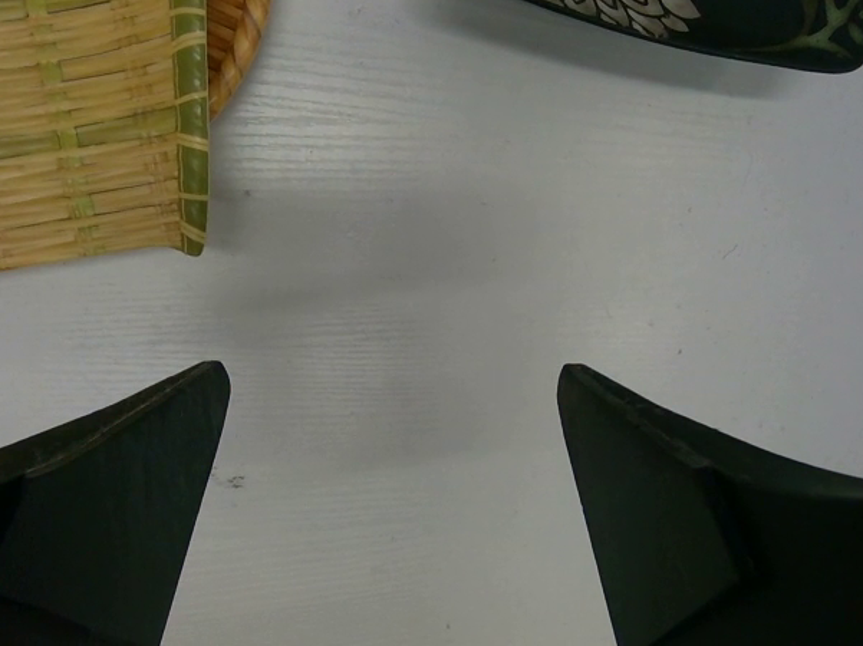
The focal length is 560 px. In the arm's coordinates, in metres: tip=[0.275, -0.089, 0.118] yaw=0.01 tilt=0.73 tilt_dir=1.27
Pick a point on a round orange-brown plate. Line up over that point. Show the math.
Round orange-brown plate: at (240, 22)
Going straight down, the gripper lands at: (341, 306)
Error right in the image ≈ -0.036 m
Error up in the image ≈ 0.107 m
Image right, in the arm's axes = (cos(yaw), sin(yaw)) = (cos(0.01), sin(0.01)) = (1.000, 0.010)
Image up, in the arm's axes = (-sin(yaw), cos(yaw)) = (-0.010, 1.000)
Move = error right × image right + error up × image up = -0.036 × (1.000, 0.010) + 0.107 × (-0.010, 1.000) = (-0.037, 0.107) m
New position = tip + move = (0.275, -0.089) + (-0.037, 0.107) = (0.238, 0.018) m
Length of the move = √((-0.037)² + 0.107²) = 0.113 m
Lined up before the move (within 0.02 m)? 0.113 ≥ 0.02, so no
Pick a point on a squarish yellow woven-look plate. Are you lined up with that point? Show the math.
Squarish yellow woven-look plate: at (68, 115)
Going straight down, the gripper lands at: (341, 306)
Error right in the image ≈ -0.089 m
Error up in the image ≈ 0.073 m
Image right, in the arm's axes = (cos(yaw), sin(yaw)) = (cos(0.01), sin(0.01)) = (1.000, 0.010)
Image up, in the arm's axes = (-sin(yaw), cos(yaw)) = (-0.010, 1.000)
Move = error right × image right + error up × image up = -0.089 × (1.000, 0.010) + 0.073 × (-0.010, 1.000) = (-0.090, 0.072) m
New position = tip + move = (0.275, -0.089) + (-0.090, 0.072) = (0.185, -0.017) m
Length of the move = √((-0.090)² + 0.072²) = 0.115 m
Lined up (within 0.02 m)? 0.115 ≥ 0.02, so no
